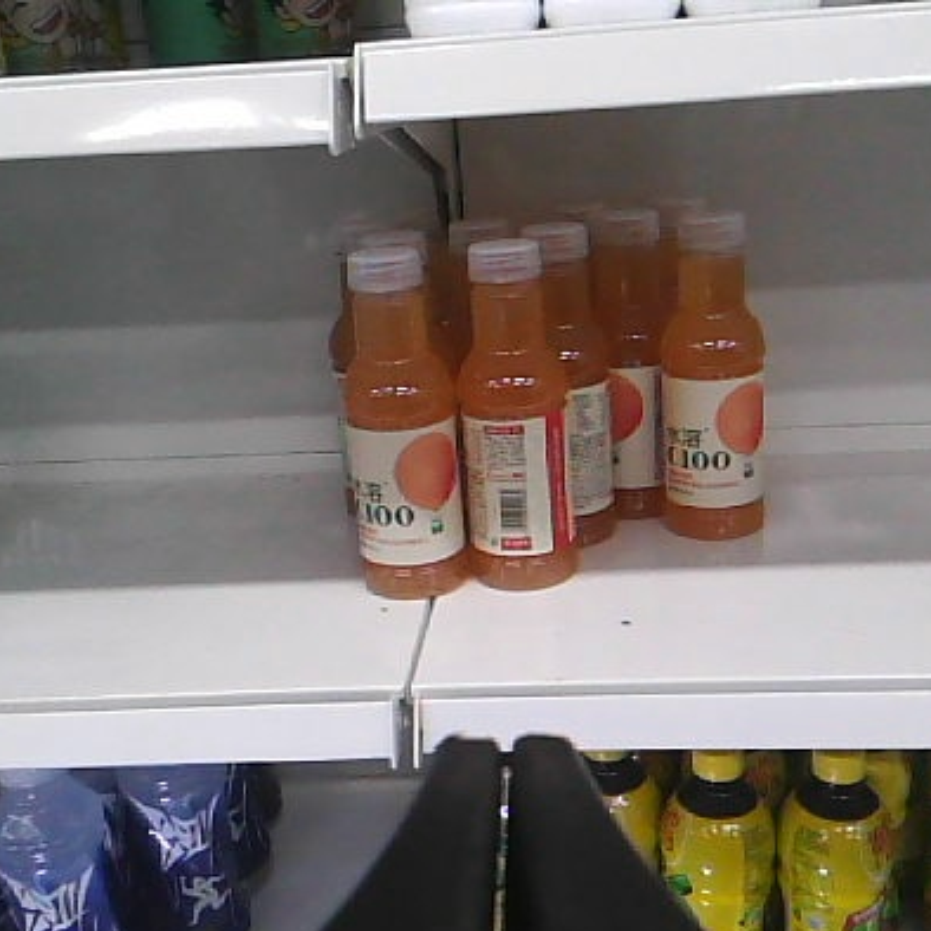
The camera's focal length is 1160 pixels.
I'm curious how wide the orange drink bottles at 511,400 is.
About 2.3 inches across.

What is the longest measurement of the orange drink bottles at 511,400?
Approximately 7.8 inches.

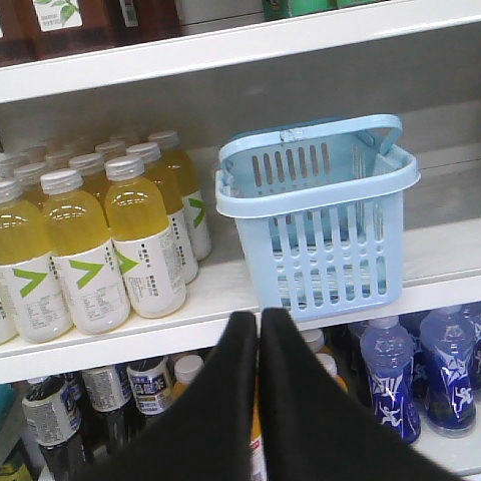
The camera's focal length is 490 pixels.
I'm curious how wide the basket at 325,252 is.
About 6.2 inches across.

